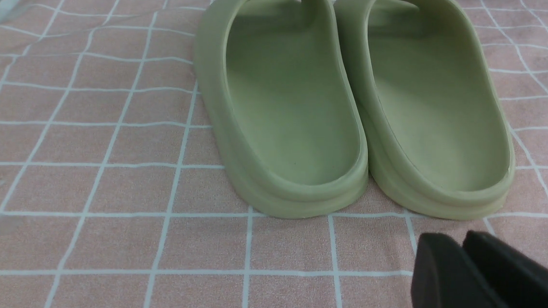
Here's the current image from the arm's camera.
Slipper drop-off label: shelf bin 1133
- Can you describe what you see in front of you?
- I see olive-green slippers resting side by side on a pinkish surface with pale lines across it. Part of my dark gripper shows in the bottom right corner.
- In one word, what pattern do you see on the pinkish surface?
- Grid
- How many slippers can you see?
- I can see two slippers.
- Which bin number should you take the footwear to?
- Shelf bin 1133
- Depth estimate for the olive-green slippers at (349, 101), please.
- 279 mm
